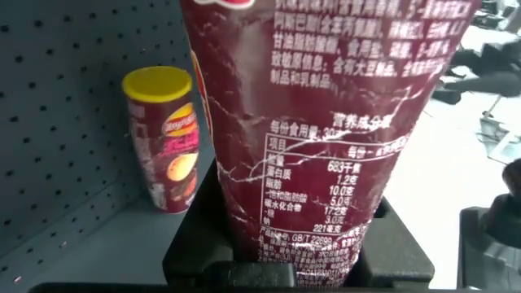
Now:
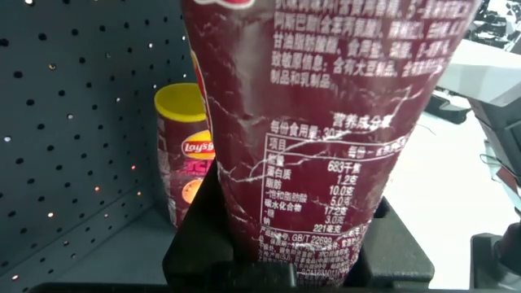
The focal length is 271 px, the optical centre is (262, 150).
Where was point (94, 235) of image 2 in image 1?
[81, 225]
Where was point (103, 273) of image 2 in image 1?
[92, 261]
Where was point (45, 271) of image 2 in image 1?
[35, 261]
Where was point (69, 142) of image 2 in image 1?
[45, 133]
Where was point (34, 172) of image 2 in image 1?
[11, 165]
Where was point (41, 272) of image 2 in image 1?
[31, 262]
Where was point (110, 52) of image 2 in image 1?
[79, 42]
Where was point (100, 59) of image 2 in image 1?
[69, 49]
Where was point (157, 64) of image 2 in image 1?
[130, 53]
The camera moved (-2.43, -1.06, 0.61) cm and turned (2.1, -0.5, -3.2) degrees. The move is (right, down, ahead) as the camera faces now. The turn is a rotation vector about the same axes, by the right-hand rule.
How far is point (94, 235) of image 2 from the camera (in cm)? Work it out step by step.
In image 1: (81, 225)
Lens distortion: small
Corrected for the turn = (81, 225) rotated by (-2.1, 0.5, 3.2) degrees = (78, 225)
Parallax in x = 78 - 94 = -16 px
Pixels from centre = 78 - 262 = -184 px
Depth = (focal length * move right - pixels from centre * move ahead) / parallax = (271 * (-2.43) - (-184) * 0.61) / (-16) = (-658.53 - (-112.24)) / (-16) = -546.29 / (-16) = 34.1 cm
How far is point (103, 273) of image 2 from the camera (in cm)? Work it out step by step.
In image 1: (92, 261)
Lens distortion: small
Corrected for the turn = (92, 261) rotated by (-2.1, 0.5, 3.2) degrees = (86, 262)
Parallax in x = 86 - 103 = -17 px
Pixels from centre = 86 - 262 = -176 px
Depth = (focal length * move right - pixels from centre * move ahead) / parallax = (271 * (-2.43) - (-176) * 0.61) / (-17) = (-658.53 - (-107.36)) / (-17) = -551.17 / (-17) = 32.4 cm
